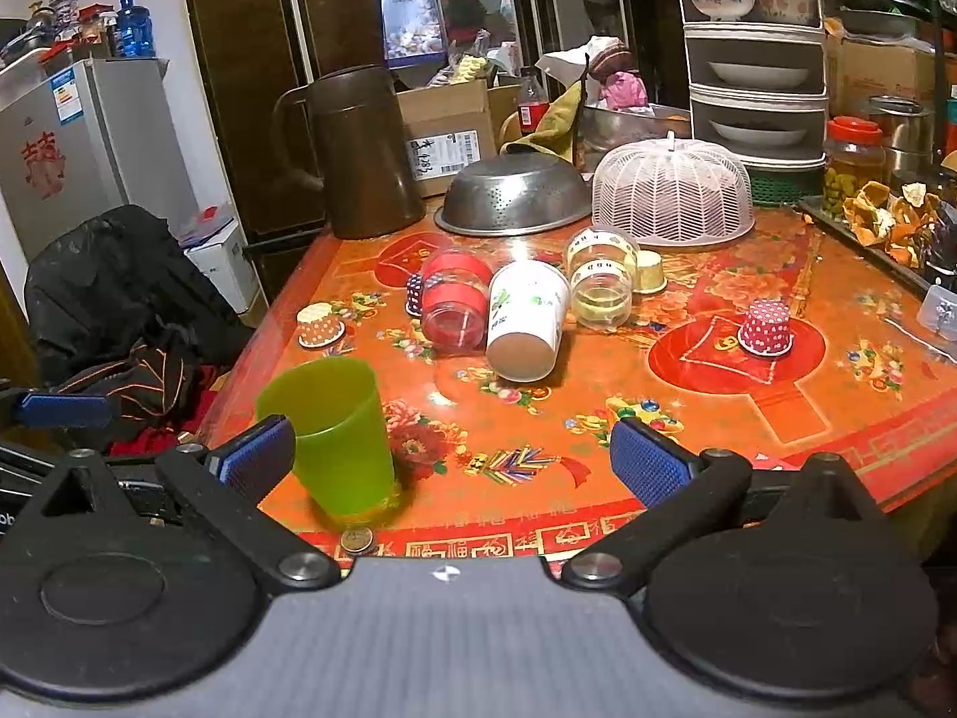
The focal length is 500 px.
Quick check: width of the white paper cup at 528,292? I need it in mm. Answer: 55 mm
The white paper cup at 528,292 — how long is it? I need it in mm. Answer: 95 mm
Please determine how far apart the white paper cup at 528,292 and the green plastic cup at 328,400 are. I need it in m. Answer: 0.168 m
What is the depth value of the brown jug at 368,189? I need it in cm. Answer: 71.4 cm
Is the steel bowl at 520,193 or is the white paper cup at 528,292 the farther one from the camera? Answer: The steel bowl
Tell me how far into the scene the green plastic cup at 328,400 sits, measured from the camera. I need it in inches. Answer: 11.5 in
